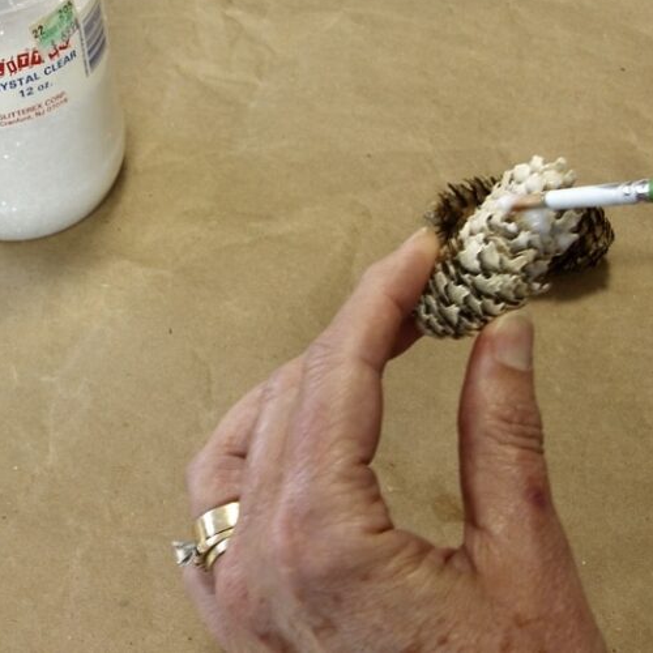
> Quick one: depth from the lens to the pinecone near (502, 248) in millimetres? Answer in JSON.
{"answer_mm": 484}
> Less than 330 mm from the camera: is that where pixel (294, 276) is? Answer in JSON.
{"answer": false}
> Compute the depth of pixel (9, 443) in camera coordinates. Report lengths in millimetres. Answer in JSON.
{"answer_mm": 599}
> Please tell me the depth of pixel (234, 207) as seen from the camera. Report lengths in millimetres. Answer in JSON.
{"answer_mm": 669}
